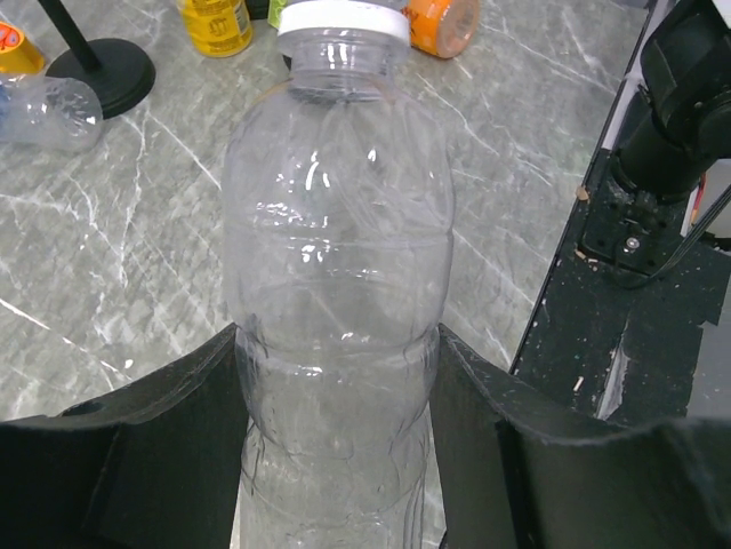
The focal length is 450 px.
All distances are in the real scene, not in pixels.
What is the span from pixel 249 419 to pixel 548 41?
20.34 inches

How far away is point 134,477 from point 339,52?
8.9 cm

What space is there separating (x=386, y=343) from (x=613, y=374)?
0.285 metres

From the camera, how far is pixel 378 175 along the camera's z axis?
0.308 ft

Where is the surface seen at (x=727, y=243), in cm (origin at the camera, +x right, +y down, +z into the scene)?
(29.7, -2.8, 36.1)

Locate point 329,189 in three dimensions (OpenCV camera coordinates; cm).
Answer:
(-0.7, -1.8, 9.4)

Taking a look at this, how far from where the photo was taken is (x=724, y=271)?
0.350 metres

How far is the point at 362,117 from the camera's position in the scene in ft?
0.314

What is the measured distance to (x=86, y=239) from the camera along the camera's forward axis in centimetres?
38.5

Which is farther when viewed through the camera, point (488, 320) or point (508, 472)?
point (488, 320)

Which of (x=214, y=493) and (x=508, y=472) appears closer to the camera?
(x=508, y=472)

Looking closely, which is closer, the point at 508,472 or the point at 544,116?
the point at 508,472

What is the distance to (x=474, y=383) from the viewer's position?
9.2 centimetres

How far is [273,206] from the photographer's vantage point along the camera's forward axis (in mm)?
97

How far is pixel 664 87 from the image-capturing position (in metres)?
0.291

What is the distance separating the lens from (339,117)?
9.6 centimetres

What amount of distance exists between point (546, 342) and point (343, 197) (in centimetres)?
28.4
